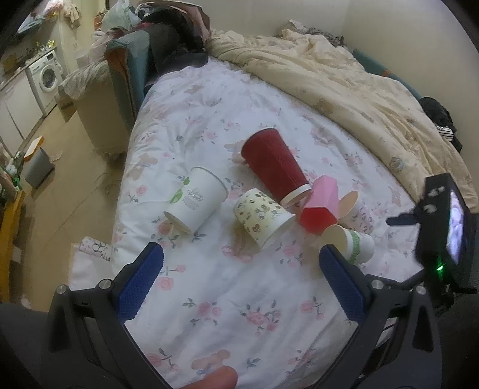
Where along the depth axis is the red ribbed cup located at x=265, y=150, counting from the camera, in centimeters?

29.8 cm.

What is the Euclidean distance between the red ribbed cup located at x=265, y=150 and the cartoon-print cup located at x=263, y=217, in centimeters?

12.1 cm.

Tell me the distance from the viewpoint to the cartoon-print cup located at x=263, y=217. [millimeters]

235 mm.

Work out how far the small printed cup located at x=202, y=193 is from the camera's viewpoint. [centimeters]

24.3 cm.

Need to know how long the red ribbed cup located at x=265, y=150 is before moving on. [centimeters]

13.4 cm.

